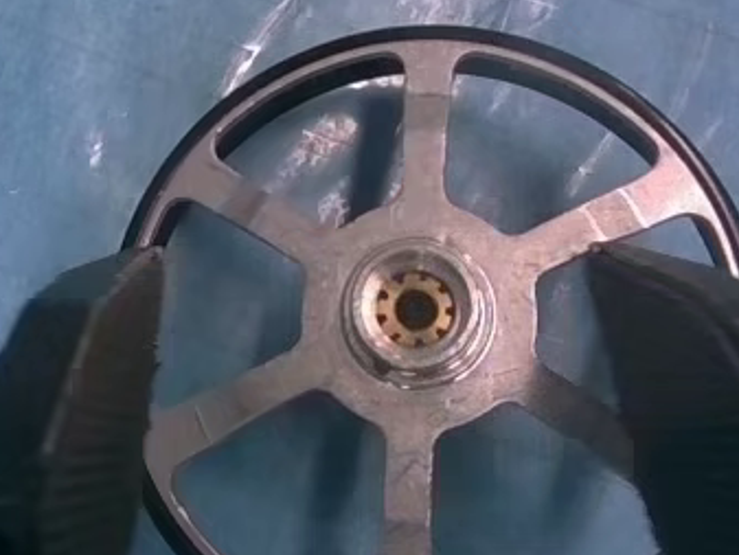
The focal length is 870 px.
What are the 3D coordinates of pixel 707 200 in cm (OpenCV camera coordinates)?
(4.6, -1.1, 12.1)

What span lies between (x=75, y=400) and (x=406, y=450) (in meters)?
0.050

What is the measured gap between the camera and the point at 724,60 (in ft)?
0.506

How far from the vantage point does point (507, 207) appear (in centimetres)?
14.6

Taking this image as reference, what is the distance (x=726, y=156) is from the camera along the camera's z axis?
152 millimetres

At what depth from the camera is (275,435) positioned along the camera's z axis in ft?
0.424

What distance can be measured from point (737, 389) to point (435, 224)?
0.047m

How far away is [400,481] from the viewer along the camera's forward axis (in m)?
0.111

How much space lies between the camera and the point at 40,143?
131 mm

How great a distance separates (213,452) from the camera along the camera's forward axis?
0.422ft

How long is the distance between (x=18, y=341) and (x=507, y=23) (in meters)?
0.101

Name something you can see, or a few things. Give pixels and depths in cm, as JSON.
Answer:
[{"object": "spoked rotor", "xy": [424, 314], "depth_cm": 11.4}]

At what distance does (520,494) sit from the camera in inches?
5.38

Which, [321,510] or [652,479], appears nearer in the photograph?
[652,479]

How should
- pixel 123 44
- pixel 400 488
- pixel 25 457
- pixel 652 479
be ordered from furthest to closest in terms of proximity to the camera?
pixel 123 44, pixel 400 488, pixel 652 479, pixel 25 457

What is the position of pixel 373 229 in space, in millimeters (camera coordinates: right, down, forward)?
(1, -6, 115)

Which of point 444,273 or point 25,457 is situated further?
point 444,273
